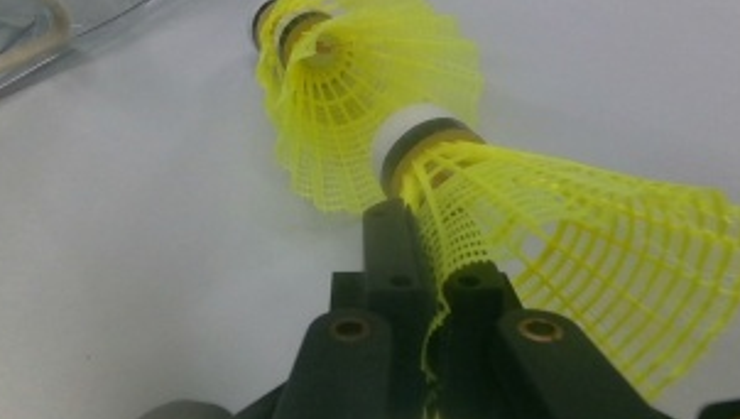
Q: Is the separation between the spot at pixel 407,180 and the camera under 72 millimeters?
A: no
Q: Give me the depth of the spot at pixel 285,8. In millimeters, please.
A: approx. 176 millimeters
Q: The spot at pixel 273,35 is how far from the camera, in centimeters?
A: approx. 17.5 centimeters
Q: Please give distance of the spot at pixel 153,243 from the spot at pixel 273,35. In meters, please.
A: approx. 0.080 meters
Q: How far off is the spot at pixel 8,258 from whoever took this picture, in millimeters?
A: approx. 184 millimeters
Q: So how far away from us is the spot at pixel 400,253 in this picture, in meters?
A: approx. 0.084 meters
